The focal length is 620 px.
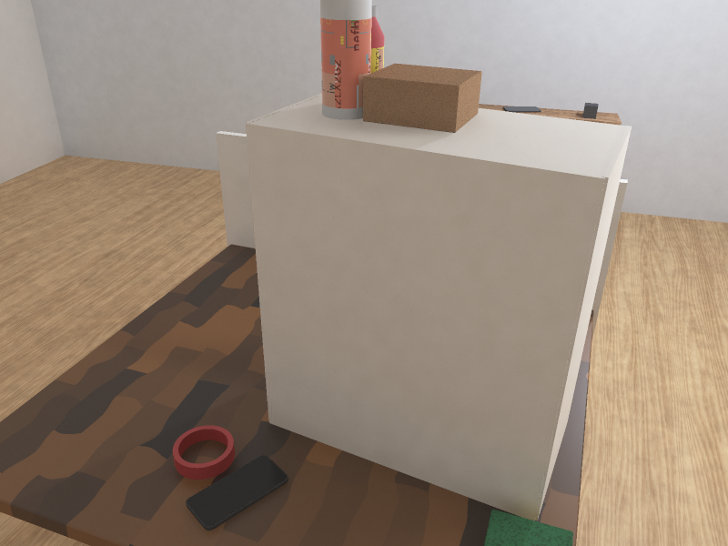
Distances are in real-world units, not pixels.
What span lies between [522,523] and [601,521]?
38.55 inches

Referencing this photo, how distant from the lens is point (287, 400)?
3.314ft

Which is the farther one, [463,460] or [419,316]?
[463,460]

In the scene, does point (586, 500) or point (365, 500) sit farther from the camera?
point (586, 500)

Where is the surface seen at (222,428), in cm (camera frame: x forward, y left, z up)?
(100.8, 22.9, -25.1)

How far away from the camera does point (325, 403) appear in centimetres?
97.2

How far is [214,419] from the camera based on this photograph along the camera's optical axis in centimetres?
106.0

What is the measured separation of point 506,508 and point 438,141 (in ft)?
1.738

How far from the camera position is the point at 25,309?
2.566 m

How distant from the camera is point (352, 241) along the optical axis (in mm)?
817

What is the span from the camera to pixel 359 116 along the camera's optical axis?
84.0 centimetres

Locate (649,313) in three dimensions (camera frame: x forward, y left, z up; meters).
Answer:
(2.601, -1.192, -0.169)

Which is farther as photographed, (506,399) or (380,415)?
(380,415)

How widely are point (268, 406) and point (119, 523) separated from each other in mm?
279

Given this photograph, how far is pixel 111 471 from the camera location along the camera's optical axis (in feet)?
3.131

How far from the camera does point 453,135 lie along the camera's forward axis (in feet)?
2.550

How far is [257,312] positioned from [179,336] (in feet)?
0.568

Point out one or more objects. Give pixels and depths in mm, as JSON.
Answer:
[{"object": "box", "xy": [421, 96], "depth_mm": 783}, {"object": "phone", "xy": [236, 492], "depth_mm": 911}]
